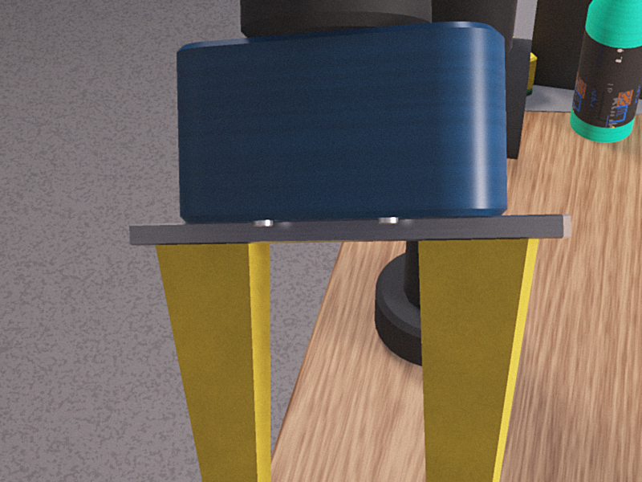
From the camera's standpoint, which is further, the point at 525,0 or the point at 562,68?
the point at 525,0

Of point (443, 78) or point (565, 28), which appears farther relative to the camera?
point (565, 28)

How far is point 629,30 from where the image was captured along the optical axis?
0.882 m

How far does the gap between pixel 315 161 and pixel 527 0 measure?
864 millimetres

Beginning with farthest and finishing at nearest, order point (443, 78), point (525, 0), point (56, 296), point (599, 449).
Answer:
point (56, 296) → point (525, 0) → point (599, 449) → point (443, 78)

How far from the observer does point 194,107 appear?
12.17 inches

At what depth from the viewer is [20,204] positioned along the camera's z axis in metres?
1.881

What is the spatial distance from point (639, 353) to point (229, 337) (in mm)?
533

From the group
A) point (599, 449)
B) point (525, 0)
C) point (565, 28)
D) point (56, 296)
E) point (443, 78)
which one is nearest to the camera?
point (443, 78)

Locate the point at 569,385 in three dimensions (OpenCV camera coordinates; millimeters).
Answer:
(163, 95, 772)

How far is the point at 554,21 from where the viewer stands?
96.7cm

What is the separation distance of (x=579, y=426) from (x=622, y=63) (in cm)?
30.5

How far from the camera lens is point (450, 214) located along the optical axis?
28.7 centimetres

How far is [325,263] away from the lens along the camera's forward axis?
177.7 centimetres

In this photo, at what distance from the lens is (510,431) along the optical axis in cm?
74.4

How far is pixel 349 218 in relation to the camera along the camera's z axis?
0.971 ft

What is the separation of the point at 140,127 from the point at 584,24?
1186 mm

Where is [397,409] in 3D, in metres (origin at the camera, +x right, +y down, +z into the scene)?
(0.049, 0.108, 0.758)

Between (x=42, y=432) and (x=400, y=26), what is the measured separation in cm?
135.1

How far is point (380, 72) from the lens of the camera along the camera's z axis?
0.291m

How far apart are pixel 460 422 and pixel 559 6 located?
0.719 metres

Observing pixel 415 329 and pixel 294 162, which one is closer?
pixel 294 162

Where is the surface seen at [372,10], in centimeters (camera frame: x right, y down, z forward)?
(1.3, -5.6, 28.9)
